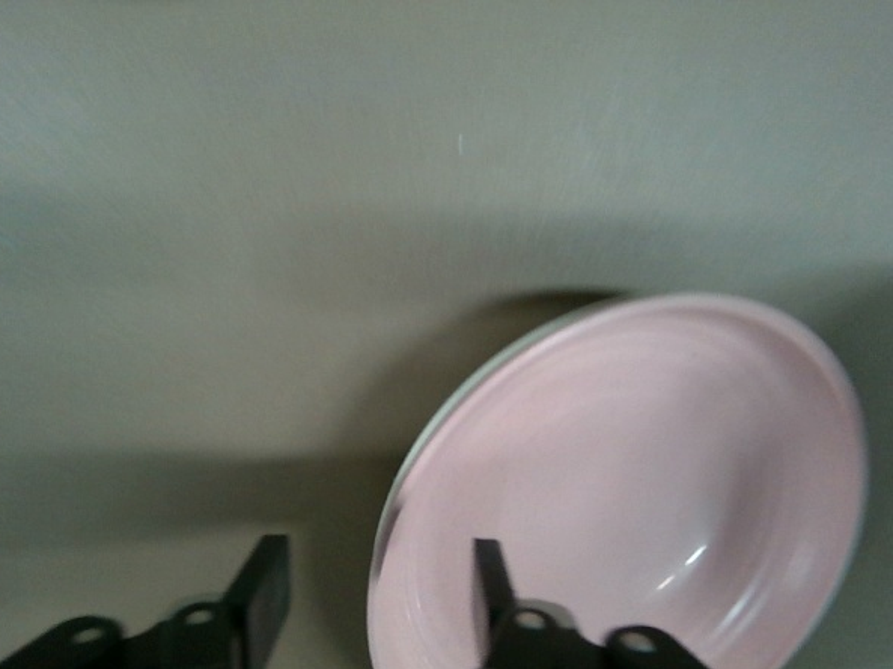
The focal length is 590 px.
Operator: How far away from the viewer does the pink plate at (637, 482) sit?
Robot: 22 centimetres.
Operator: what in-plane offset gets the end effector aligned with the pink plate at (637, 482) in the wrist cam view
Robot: 9 centimetres right; 2 centimetres up.
